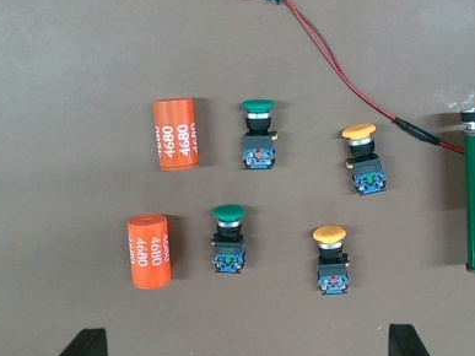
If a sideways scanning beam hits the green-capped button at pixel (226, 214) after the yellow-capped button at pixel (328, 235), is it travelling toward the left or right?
left
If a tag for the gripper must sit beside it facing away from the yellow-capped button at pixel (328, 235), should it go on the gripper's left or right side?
left
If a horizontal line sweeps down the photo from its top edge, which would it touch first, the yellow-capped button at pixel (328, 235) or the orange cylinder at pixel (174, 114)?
the orange cylinder
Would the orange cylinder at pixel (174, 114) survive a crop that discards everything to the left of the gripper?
no
